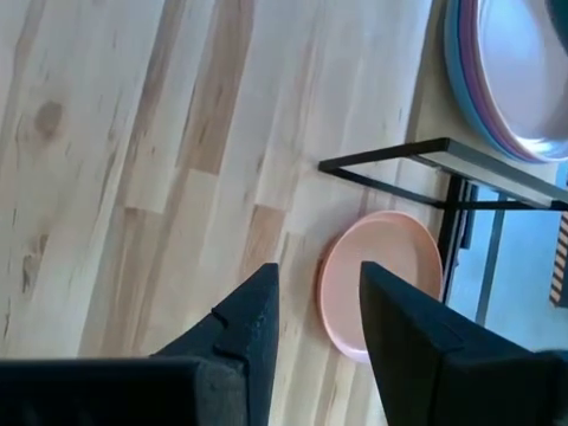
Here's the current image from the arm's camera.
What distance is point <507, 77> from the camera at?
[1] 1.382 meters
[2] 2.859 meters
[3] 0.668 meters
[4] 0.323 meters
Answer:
[4]
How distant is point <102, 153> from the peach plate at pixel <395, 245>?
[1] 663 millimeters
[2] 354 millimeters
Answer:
[2]
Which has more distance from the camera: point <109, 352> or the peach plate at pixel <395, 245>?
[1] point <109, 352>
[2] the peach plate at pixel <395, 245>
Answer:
[2]
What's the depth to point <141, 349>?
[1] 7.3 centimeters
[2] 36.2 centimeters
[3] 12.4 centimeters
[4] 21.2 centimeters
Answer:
[2]
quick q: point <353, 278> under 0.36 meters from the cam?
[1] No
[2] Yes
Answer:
[1]
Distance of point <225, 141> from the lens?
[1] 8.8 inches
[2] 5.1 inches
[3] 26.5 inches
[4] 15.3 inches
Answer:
[4]
